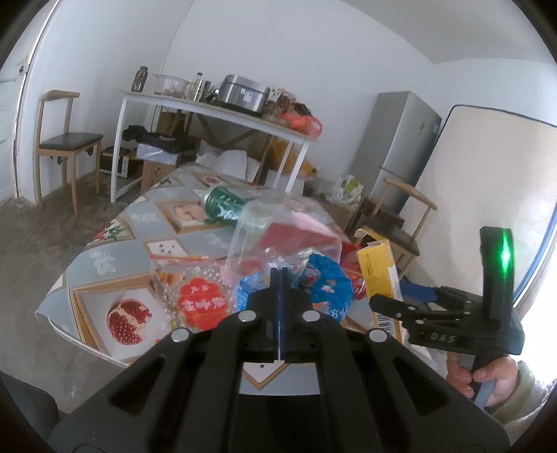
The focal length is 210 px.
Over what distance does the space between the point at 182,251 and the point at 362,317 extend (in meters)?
0.321

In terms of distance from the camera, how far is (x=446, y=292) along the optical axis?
188 mm

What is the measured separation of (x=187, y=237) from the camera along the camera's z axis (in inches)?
14.18

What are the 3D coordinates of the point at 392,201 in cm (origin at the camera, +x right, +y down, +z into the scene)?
(118.7, -21.5, 204.4)

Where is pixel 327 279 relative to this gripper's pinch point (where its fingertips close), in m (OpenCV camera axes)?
(0.032, 0.004, 0.009)

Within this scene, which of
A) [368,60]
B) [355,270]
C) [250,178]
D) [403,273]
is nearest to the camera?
[355,270]

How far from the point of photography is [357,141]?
234.4cm

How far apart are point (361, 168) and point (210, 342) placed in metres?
2.435

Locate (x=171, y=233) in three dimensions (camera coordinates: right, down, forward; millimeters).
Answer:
(-192, 21, 348)

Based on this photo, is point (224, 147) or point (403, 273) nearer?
point (403, 273)

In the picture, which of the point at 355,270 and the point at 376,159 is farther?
the point at 376,159

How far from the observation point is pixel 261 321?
0.080m

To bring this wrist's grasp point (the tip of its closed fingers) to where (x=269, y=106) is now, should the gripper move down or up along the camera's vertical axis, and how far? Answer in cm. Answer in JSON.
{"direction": "up", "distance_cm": 72.0}

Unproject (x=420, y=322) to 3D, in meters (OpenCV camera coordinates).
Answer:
(0.111, 0.079, 0.129)

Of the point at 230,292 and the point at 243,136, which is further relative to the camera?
the point at 243,136

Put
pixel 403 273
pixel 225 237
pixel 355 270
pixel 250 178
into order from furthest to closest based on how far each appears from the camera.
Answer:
1. pixel 250 178
2. pixel 403 273
3. pixel 225 237
4. pixel 355 270

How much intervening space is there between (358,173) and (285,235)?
2.222 m

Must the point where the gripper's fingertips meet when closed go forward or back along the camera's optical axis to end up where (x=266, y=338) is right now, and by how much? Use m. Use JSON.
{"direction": "back", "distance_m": 0.059}

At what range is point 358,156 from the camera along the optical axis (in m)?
2.328

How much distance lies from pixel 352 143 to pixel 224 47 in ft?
6.197

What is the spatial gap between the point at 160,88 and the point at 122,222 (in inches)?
45.69

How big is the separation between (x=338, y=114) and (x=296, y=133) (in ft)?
5.052

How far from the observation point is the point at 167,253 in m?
0.301

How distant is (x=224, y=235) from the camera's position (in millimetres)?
416

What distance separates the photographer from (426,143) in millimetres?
1784

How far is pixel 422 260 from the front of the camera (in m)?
1.515

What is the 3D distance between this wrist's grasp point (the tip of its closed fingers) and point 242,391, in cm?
14.0
